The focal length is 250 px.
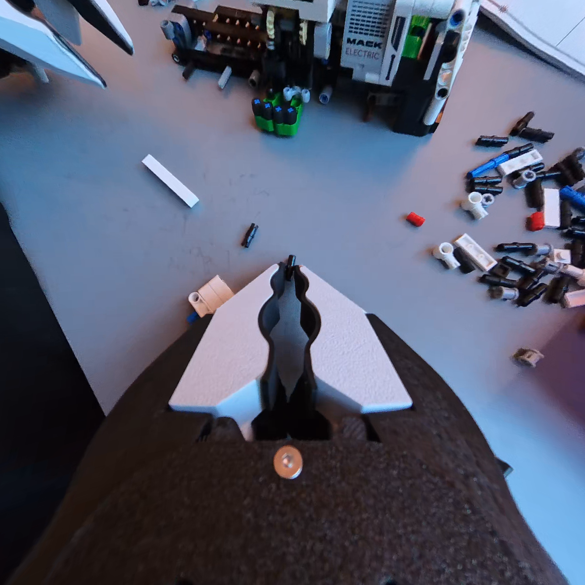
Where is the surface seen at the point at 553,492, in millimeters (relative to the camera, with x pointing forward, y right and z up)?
(119, 127, -97)

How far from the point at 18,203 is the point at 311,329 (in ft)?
0.829

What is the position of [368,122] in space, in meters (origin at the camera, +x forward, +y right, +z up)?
(0.173, 0.053, 0.120)

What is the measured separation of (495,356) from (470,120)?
0.504 feet

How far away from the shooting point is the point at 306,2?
4.85 inches

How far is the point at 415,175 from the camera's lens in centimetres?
16.2

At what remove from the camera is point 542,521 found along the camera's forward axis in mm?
118

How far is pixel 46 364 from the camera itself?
155mm

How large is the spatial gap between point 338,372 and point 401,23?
0.164 meters

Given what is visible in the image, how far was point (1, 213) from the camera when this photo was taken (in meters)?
0.186

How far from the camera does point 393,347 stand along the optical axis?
0.265ft

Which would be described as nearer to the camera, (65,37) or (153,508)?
(153,508)

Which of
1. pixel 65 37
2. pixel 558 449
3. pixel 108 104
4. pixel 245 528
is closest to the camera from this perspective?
pixel 245 528

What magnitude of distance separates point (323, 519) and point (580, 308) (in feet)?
0.595

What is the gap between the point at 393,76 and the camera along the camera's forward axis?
140 millimetres

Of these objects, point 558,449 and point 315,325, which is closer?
point 315,325

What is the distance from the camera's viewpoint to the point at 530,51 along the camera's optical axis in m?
0.171
